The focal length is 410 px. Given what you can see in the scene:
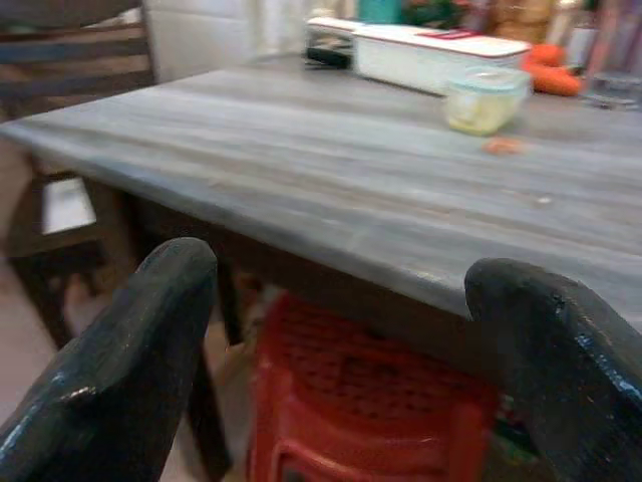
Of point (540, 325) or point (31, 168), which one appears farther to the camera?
point (31, 168)

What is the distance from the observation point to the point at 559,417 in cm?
7.1

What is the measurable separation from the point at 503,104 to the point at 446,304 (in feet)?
0.820

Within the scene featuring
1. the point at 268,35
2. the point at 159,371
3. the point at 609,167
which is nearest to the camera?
the point at 159,371

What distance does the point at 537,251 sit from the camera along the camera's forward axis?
0.230 meters

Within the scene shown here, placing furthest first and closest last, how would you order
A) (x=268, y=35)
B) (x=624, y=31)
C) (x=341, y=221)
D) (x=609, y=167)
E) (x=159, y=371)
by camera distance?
(x=268, y=35) > (x=624, y=31) > (x=609, y=167) > (x=341, y=221) > (x=159, y=371)

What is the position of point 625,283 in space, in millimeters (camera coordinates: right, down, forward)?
(154, 21, 208)

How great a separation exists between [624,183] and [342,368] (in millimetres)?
340

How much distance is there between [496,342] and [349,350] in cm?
43.0

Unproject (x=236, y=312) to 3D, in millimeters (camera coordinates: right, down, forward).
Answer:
(-224, 179, 1040)

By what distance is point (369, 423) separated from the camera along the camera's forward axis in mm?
449

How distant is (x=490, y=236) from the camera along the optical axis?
0.794 ft

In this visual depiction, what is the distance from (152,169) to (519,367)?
11.91 inches

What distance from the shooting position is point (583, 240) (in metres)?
0.239

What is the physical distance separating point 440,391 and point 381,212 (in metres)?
0.297

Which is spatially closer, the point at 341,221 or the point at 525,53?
the point at 341,221

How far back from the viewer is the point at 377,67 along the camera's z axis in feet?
1.835

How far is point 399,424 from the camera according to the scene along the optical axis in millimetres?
447

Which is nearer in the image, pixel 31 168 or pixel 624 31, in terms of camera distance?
pixel 624 31

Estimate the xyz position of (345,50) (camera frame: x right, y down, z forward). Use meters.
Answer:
(0.031, -0.284, 0.606)

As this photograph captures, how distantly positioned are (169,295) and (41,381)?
0.071ft

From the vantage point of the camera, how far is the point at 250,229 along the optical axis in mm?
264

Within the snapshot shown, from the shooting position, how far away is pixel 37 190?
938 millimetres
